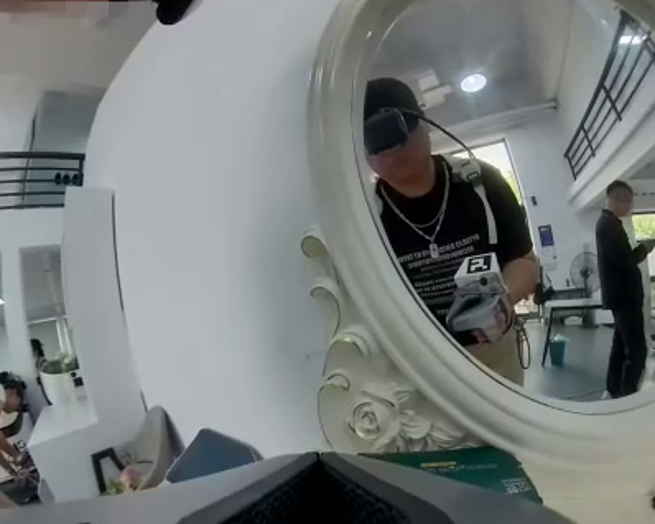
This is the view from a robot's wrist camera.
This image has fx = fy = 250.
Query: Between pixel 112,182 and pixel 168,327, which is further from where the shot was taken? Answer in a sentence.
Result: Of pixel 168,327 and pixel 112,182, the one farther from the camera is pixel 112,182.
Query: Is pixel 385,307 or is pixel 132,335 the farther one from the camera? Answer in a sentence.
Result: Of pixel 385,307 and pixel 132,335, the one with the larger depth is pixel 132,335.
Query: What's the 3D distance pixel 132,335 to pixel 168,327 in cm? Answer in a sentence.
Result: The 3D distance between pixel 132,335 and pixel 168,327 comes to 45.9 centimetres.
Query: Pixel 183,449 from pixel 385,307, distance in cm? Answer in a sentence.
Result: The distance from pixel 183,449 to pixel 385,307 is 92.1 centimetres.
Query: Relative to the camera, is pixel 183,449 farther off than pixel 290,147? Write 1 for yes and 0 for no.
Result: 1
